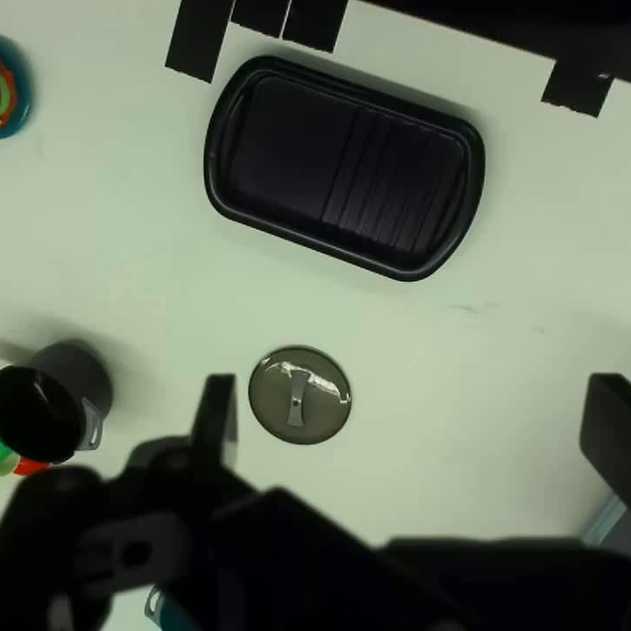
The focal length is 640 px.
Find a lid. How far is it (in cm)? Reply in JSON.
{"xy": [299, 391], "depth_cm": 68.9}
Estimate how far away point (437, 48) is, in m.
0.564
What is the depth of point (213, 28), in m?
0.601
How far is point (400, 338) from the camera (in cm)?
65.0
